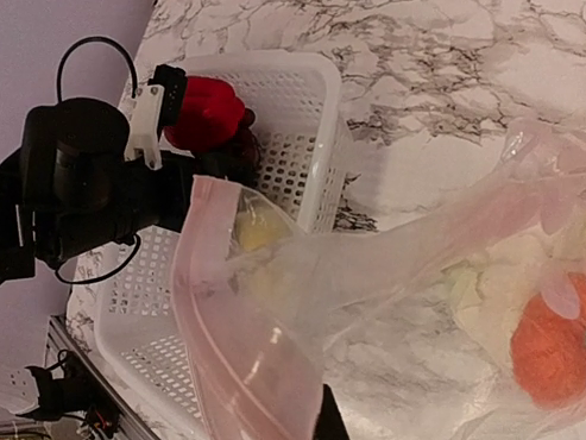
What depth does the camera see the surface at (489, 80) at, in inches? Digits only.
12.6
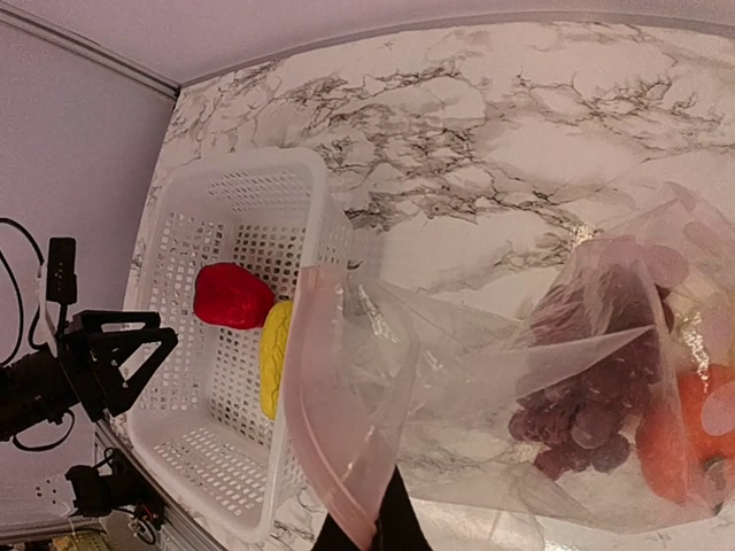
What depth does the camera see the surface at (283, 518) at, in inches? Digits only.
15.5
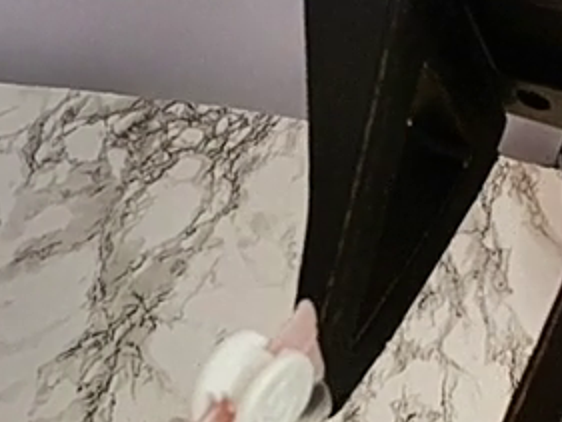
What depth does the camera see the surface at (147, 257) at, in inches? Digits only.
20.2
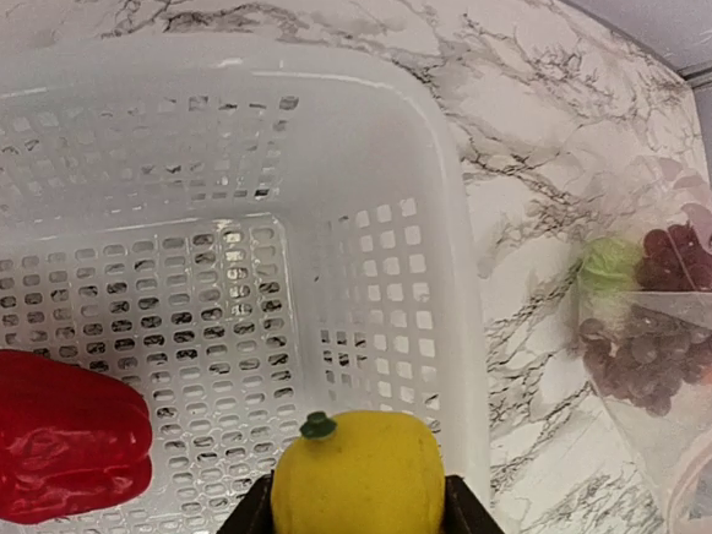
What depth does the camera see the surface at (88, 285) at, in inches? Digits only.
7.1
